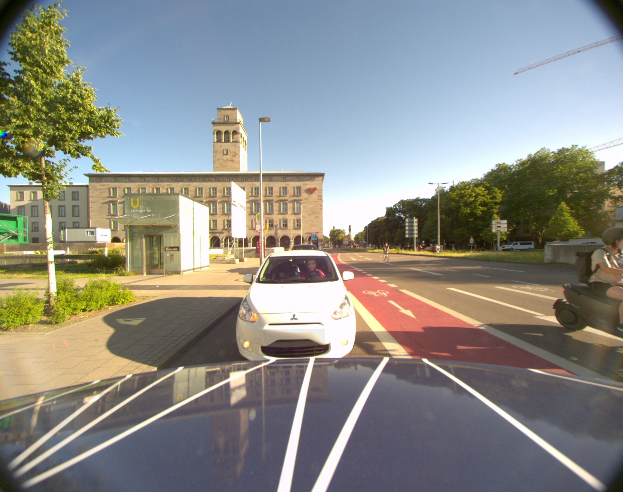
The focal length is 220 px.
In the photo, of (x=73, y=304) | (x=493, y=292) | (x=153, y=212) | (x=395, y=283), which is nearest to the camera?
(x=73, y=304)

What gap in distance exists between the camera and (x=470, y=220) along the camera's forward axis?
193 ft

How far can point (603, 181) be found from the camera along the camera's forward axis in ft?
167

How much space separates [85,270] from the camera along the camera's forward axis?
41.7ft

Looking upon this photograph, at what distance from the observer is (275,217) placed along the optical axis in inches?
2200

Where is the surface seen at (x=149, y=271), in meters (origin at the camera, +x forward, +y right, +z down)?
(11.72, -8.72, 1.24)

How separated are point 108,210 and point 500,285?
7576cm

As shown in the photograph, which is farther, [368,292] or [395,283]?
[395,283]

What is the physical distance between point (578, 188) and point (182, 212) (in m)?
85.5

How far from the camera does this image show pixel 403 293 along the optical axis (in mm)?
7368

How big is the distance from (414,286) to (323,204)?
162 ft

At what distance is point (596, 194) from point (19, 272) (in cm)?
8752

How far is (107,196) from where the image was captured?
55.0 meters

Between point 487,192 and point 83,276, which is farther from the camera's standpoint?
point 487,192

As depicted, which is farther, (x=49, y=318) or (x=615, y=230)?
(x=615, y=230)

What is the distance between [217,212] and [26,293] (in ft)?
190

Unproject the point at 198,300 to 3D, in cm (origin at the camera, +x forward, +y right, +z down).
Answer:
(661, -346, 156)

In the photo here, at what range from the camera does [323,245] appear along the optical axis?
185 feet

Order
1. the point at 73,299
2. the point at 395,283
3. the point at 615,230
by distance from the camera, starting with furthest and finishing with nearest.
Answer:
the point at 615,230 → the point at 395,283 → the point at 73,299

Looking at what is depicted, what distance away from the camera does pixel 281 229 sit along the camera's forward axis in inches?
2203

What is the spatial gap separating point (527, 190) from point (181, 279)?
76965mm

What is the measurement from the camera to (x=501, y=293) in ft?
22.6

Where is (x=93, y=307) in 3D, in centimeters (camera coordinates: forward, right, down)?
(496, -497, 133)
